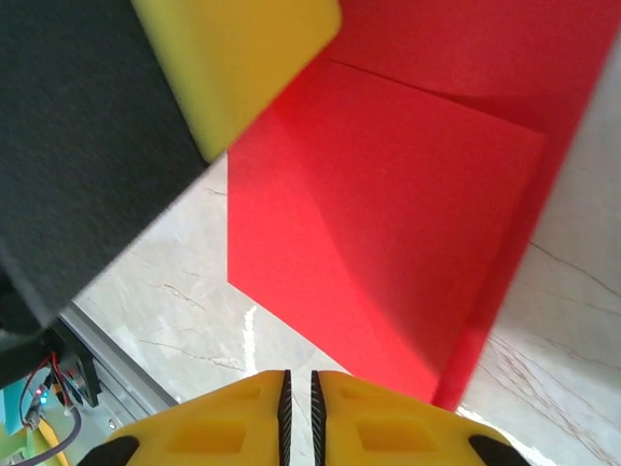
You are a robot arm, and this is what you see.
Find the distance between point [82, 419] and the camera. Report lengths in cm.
46.8 centimeters.
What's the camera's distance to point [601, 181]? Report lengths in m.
About 0.077 meters.
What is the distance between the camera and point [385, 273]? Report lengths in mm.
117 millimeters.
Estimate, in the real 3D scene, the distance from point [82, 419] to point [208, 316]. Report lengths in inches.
Somewhere around 15.2 inches.
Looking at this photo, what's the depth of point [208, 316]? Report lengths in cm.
About 19.4 centimeters from the camera.
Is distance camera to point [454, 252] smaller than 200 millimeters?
yes
